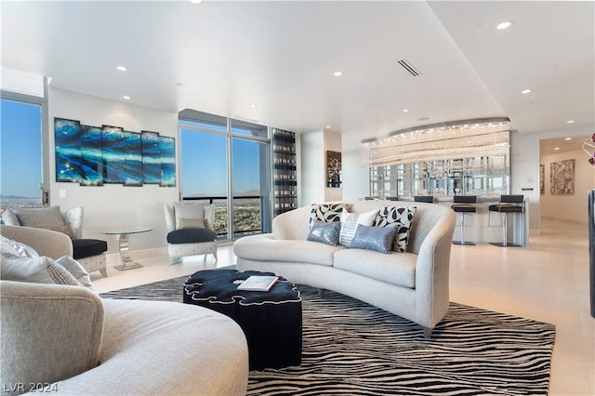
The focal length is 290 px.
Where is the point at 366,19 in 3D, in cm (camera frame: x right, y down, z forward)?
(62, -160, 263)

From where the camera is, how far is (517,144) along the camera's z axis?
24.9 ft

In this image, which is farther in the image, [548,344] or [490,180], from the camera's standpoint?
[490,180]

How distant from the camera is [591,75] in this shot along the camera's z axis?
11.9ft

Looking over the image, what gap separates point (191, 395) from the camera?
83 cm

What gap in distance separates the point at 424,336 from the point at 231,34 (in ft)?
10.3

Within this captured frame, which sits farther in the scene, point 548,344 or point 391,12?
point 391,12

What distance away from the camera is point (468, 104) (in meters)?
5.41

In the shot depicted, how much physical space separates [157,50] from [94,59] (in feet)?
2.82

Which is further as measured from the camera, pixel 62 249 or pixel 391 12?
pixel 391 12

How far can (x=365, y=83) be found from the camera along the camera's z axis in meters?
4.18

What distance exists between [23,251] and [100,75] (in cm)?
351

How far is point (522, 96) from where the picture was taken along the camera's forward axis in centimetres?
437

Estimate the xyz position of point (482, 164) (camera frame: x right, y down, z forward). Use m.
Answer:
(4.67, -0.85, 7.42)

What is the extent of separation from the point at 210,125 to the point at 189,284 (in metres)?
4.86

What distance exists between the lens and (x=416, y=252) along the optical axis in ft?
9.12

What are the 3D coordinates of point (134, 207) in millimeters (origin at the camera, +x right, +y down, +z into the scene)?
(-2825, 169, 5102)

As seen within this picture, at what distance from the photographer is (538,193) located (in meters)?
7.32

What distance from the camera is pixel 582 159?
918cm

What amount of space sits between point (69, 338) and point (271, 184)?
21.9ft

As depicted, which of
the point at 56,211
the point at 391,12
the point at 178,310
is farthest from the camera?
the point at 56,211

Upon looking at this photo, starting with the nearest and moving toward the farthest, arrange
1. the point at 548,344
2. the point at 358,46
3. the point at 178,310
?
the point at 178,310 < the point at 548,344 < the point at 358,46

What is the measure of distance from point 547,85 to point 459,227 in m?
3.24
